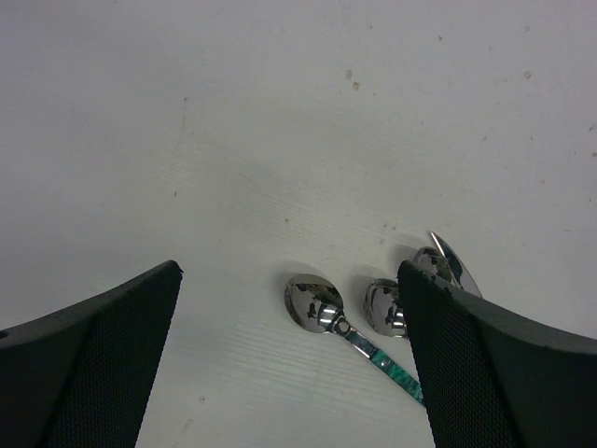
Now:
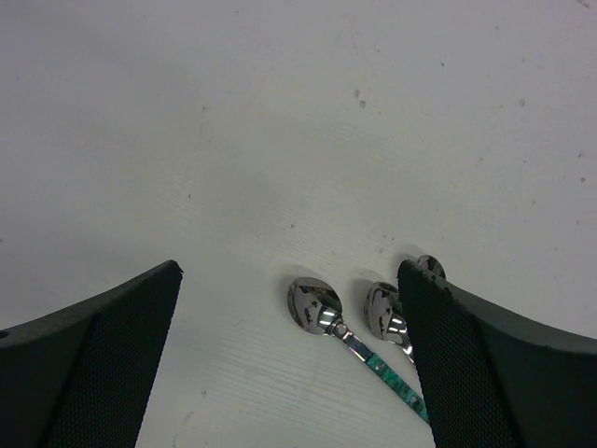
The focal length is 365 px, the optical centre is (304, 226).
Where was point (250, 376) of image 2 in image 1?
[250, 379]
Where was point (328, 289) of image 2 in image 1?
[327, 286]
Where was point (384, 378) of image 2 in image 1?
[391, 374]
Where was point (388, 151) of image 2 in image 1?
[385, 135]
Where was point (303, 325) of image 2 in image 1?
[303, 324]
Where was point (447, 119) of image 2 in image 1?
[447, 98]
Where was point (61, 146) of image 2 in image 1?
[34, 147]
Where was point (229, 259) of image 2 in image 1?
[221, 259]
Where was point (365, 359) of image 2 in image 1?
[369, 356]
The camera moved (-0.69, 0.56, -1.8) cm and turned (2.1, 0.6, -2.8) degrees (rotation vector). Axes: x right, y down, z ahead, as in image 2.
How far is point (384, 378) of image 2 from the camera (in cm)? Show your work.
In image 1: (391, 374)
Lens distortion: small
With the camera's turn undone = (391, 374) rotated by (-2.1, -0.6, 2.8) degrees = (381, 394)
Disparity in y = 394 - 378 = 16 px
Pixels from centre = 394 - 226 = 168 px
Depth = (focal length * move down - pixels from centre * move ahead) / disparity = (365 * 0.56 - 168 * (-1.8)) / 16 = (204.4 - (-302.4)) / 16 = 506.8 / 16 = 31.7 cm
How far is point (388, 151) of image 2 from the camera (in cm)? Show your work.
In image 1: (385, 135)
Lens distortion: small
With the camera's turn undone = (385, 135) rotated by (-2.1, -0.6, 2.8) degrees = (384, 153)
Disparity in x = 384 - 388 = -4 px, too small to triangulate
Estimated depth ~ 34.2 cm
